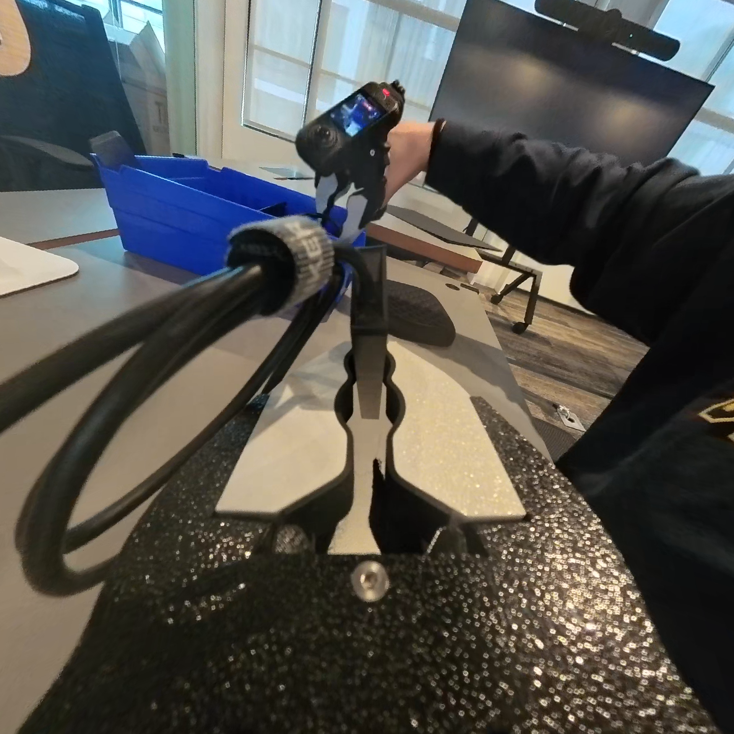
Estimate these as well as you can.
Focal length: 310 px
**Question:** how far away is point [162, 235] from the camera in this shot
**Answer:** 0.373 m

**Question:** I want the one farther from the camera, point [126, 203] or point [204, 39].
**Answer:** point [204, 39]

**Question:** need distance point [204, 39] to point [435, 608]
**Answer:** 4.712 m

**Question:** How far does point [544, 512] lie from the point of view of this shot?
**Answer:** 0.064 m

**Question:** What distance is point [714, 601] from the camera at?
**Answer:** 0.161 m

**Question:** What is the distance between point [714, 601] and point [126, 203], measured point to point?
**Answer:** 0.588 m

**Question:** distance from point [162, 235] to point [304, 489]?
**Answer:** 0.427 m

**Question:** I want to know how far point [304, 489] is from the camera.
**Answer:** 0.068 m

